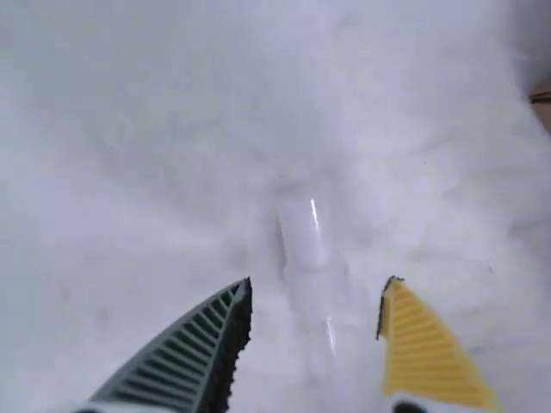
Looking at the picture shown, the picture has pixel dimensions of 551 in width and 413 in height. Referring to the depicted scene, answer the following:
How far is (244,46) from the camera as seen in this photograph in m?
0.124

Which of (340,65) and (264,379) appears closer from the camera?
(340,65)

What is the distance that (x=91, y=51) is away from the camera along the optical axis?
121 millimetres

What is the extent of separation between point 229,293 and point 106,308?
0.065 metres

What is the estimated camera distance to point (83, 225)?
5.48 inches

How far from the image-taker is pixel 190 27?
12.1 centimetres

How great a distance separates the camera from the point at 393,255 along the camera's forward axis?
154 mm

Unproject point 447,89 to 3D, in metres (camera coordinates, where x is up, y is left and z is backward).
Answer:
(0.041, -0.059, -0.134)

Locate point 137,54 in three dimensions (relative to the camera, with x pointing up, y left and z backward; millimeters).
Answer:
(48, 44, -122)

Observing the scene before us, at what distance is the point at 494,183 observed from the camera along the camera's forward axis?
0.148 metres

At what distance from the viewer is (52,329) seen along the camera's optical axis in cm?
15.2

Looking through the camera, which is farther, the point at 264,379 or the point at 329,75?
the point at 264,379

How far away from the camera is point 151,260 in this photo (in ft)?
0.478

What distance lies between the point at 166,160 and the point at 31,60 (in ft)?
0.163

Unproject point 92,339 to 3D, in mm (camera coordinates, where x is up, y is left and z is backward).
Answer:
(-52, 73, -155)

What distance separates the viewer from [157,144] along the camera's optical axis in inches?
5.19

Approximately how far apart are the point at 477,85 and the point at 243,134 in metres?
0.083

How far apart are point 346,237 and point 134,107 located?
88 millimetres

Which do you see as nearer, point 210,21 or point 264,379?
point 210,21

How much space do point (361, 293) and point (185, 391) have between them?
0.309ft
